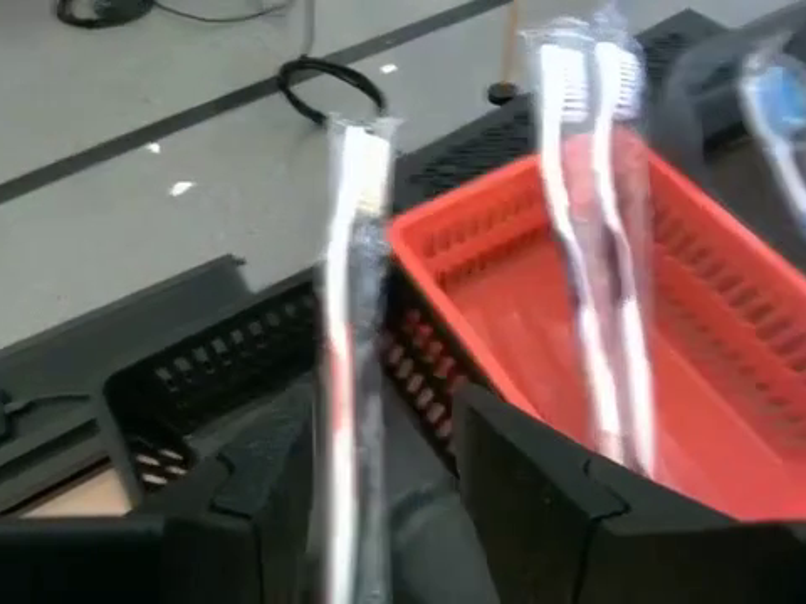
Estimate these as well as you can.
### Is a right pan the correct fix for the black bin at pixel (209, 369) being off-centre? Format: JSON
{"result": "no"}

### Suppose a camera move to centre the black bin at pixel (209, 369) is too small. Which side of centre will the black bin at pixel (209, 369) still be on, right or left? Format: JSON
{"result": "left"}

